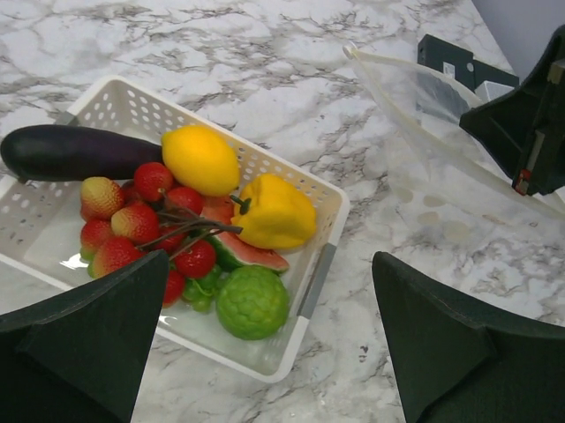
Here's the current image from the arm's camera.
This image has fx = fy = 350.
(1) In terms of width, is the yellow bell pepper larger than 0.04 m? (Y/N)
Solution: Y
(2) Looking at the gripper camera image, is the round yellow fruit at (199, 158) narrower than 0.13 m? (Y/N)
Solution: Y
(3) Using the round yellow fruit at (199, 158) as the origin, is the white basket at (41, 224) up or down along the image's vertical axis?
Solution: Down
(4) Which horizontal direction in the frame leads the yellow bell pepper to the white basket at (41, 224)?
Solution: Left
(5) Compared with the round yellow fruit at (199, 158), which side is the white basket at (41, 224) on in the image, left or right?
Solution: Left
